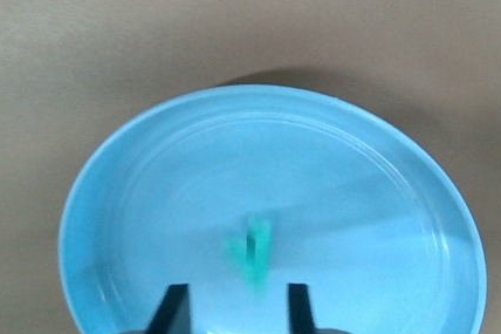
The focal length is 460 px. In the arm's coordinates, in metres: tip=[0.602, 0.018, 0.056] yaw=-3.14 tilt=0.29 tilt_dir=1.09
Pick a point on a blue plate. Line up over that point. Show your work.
Blue plate: pixel (275, 238)
Where the gripper would land: (261, 226)
Error right in the image ≈ 0.006 m
Error up in the image ≈ -0.006 m
Image right, in the arm's axes = (cos(yaw), sin(yaw)) = (cos(-3.14), sin(-3.14)) = (-1.000, -0.002)
Image up, in the arm's axes = (-sin(yaw), cos(yaw)) = (0.002, -1.000)
Move = error right * image right + error up * image up = 0.006 * (-1.000, -0.002) + (-0.006) * (0.002, -1.000) = (-0.006, 0.006) m
Goal = tip + move = (0.602, 0.018) + (-0.006, 0.006) = (0.596, 0.024) m
Distance to move = sqrt((-0.006)^2 + 0.006^2) = 0.008 m
Lined up already (within 0.02 m)? 0.008 < 0.02, so yes
